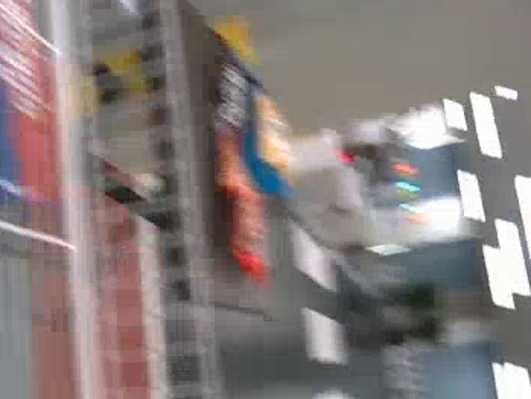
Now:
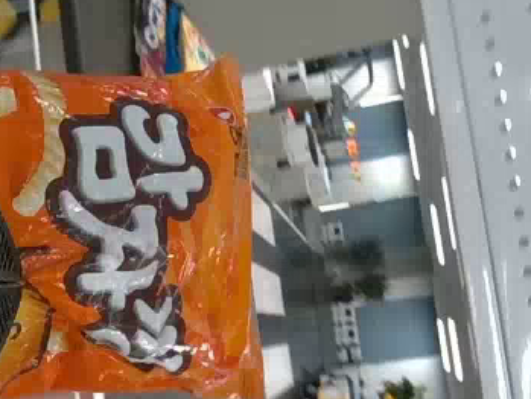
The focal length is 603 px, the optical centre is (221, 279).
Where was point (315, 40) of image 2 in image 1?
[379, 101]
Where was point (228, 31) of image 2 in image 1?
[294, 96]
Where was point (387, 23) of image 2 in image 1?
[452, 84]
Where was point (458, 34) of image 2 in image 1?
out of view
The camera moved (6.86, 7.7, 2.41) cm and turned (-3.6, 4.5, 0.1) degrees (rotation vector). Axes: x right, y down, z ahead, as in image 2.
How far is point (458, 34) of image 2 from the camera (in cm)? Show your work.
In image 1: out of view, so can't triangulate
Estimated depth ≈ 33.2 cm
